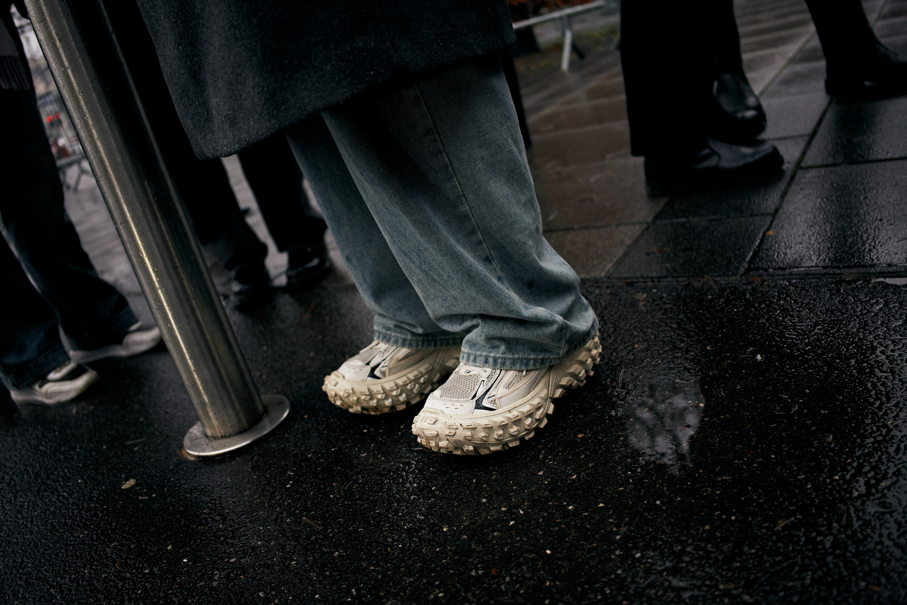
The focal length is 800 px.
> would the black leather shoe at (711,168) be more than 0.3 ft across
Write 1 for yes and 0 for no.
1
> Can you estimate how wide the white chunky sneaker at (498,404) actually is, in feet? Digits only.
0.4
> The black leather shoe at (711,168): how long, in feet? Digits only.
1.0
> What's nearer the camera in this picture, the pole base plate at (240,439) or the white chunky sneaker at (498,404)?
white chunky sneaker
